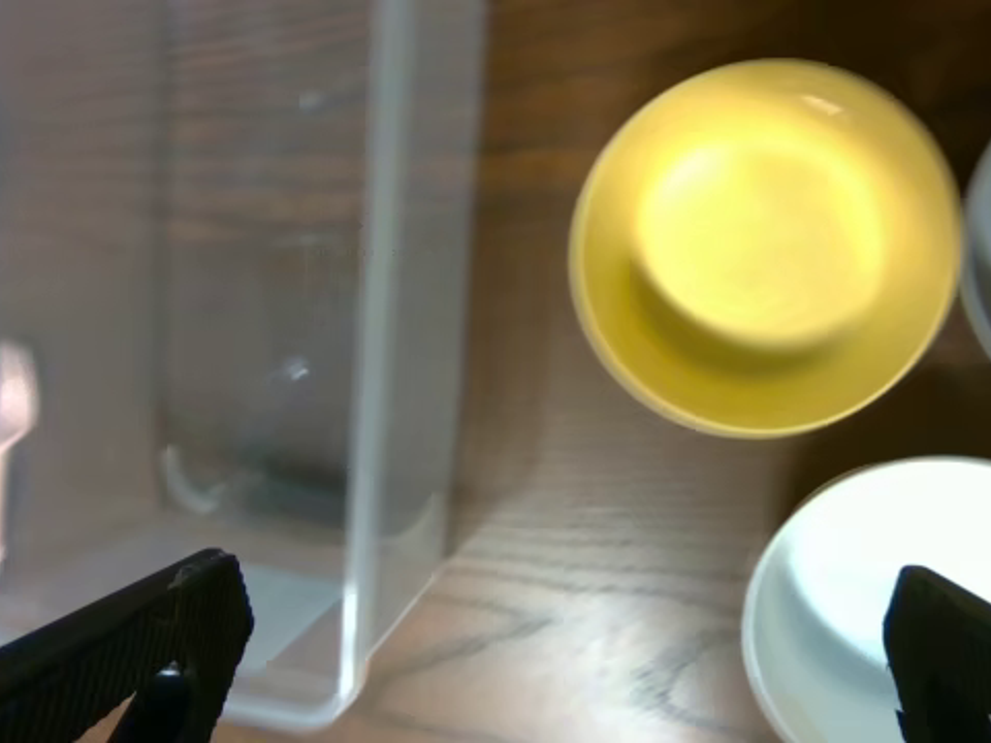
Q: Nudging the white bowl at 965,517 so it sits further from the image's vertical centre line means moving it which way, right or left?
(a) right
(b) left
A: (a) right
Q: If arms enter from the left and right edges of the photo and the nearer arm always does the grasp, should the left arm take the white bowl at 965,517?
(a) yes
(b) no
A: (b) no
